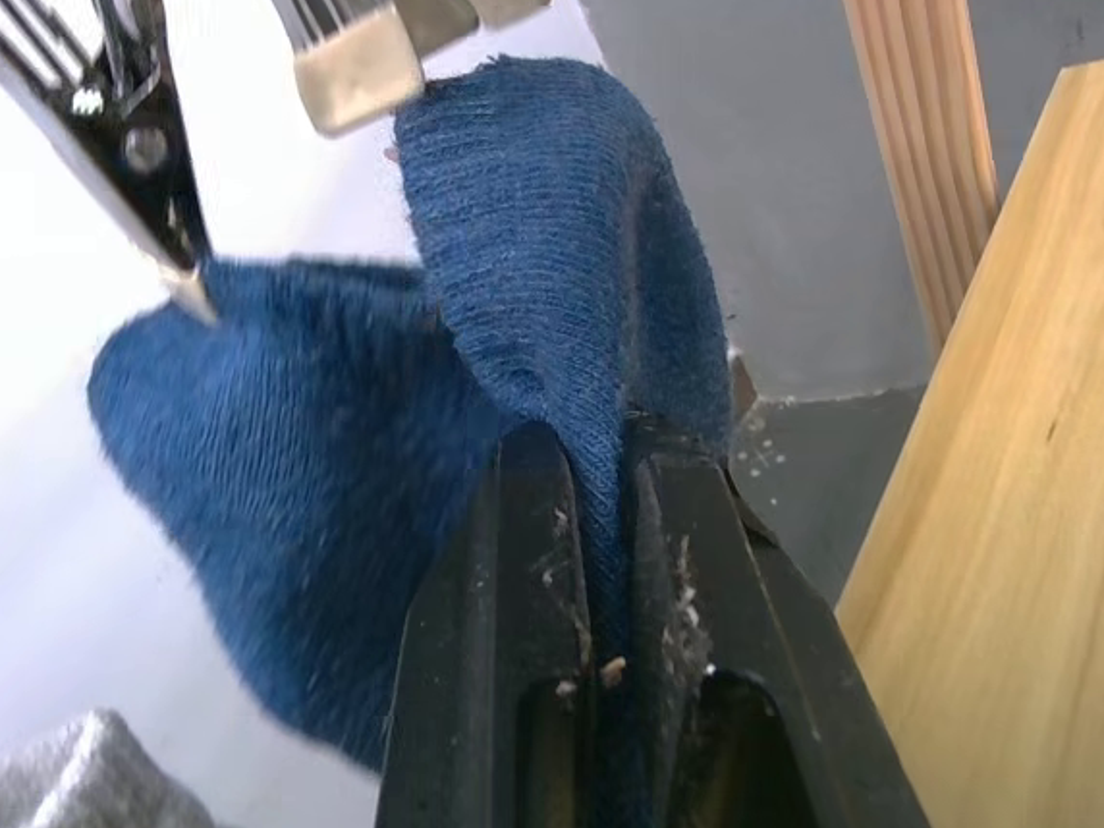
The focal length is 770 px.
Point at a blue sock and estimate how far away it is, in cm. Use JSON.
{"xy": [278, 473], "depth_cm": 9.4}
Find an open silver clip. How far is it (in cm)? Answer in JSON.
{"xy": [363, 78], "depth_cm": 9.8}
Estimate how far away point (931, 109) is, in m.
0.32
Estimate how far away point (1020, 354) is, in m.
0.27
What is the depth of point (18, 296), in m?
0.54
